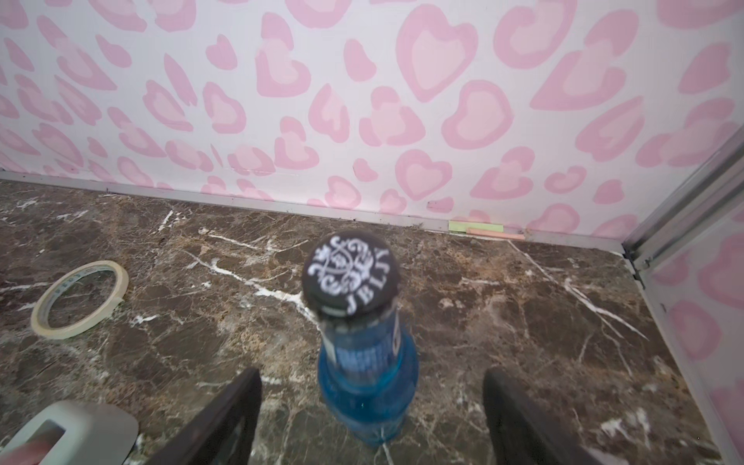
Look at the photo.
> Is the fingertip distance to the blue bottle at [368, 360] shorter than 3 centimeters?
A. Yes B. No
A.
